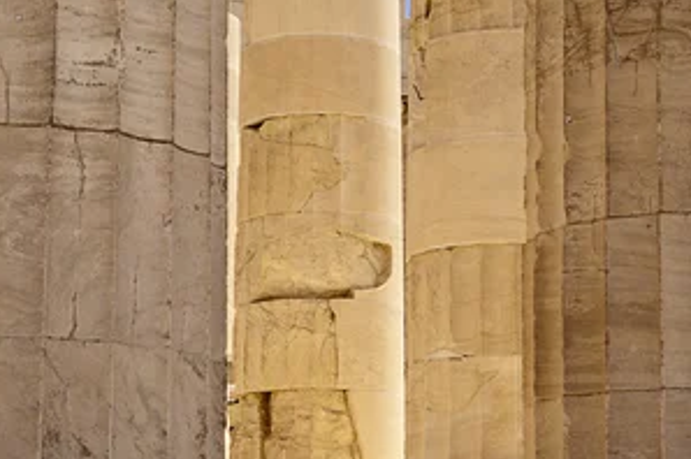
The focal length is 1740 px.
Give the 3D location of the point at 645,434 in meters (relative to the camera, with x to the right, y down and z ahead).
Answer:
(1.52, 1.04, 8.81)

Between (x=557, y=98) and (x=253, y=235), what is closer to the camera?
(x=557, y=98)

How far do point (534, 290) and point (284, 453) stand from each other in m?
13.7

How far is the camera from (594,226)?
29.9ft

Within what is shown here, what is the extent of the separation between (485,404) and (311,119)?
261 inches

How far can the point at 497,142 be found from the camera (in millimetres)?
19167

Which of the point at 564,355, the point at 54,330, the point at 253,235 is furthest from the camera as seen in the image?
the point at 253,235

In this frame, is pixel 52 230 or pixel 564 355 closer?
pixel 52 230

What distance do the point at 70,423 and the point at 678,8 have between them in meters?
3.96

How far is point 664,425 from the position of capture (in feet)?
28.8

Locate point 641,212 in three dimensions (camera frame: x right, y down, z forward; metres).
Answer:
(1.53, -0.09, 9.01)

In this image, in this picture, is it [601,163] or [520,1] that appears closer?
[601,163]

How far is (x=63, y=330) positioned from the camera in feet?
24.1

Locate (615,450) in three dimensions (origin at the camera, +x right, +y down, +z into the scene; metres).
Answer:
(1.37, 1.13, 8.84)

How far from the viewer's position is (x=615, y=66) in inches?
361

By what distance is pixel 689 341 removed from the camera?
349 inches

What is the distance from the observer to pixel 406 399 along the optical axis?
62.1ft

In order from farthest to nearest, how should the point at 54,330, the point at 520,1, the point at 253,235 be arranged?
the point at 253,235
the point at 520,1
the point at 54,330

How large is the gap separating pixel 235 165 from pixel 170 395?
22879mm

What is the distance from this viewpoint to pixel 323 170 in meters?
23.1

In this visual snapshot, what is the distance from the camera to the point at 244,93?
24.1 metres

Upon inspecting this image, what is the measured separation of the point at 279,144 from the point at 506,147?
16.5 ft

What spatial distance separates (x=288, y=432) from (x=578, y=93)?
548 inches
